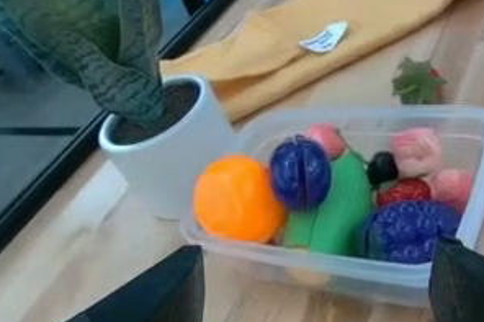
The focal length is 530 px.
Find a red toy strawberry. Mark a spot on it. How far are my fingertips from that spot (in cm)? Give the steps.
Where the fingertips would meet: pixel (312, 266), depth ≈ 11.0 cm
Red toy strawberry: pixel (409, 190), depth ≈ 29.9 cm
Forward = object depth - fingertip depth = 29.9 - 11.0 = 18.9 cm
Right of the fingertips ≈ 7.2 cm
Down from the fingertips ≈ -1.0 cm
Total distance = √(forward² + right² + down²) = √(18.9² + 7.2² + (-1.0)²) = 20.2 cm
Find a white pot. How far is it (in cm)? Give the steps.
Pixel: (162, 162)
Edge pixels: (126, 179), (225, 115)
Size in pixels = √((225 - 126)² + (179 - 115)²) = 118 px
True size ≈ 8.8 cm
Depth = focal length · true size / size in pixels = 530 · 8.8 / 118 = 39.5 cm
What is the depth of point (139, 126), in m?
0.403
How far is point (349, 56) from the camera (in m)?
0.488
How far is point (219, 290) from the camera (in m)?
0.348
